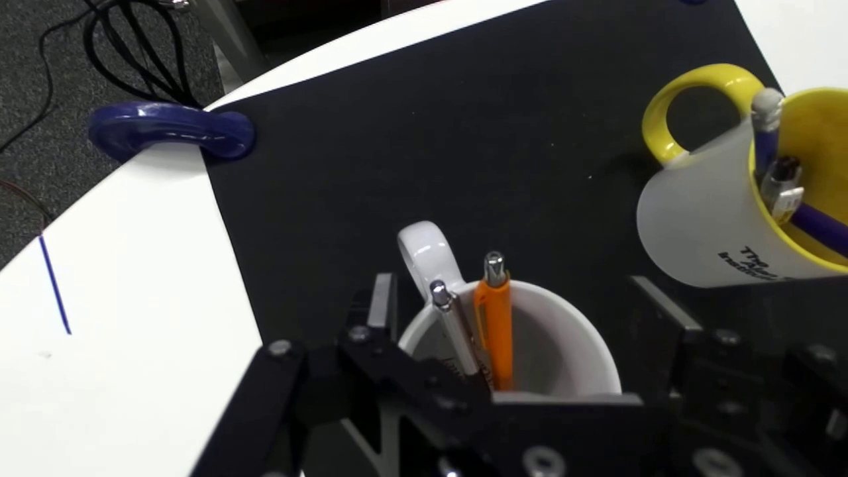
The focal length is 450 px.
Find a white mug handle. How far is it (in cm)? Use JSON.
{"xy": [422, 242], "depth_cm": 19.4}
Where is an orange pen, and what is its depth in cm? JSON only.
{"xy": [499, 332], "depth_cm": 16.9}
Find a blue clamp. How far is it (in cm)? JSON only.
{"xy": [134, 124], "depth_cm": 25.7}
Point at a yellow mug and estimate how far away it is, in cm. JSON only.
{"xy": [717, 242], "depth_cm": 22.1}
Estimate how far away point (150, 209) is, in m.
0.277
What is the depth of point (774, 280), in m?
0.221
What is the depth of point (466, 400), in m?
0.089
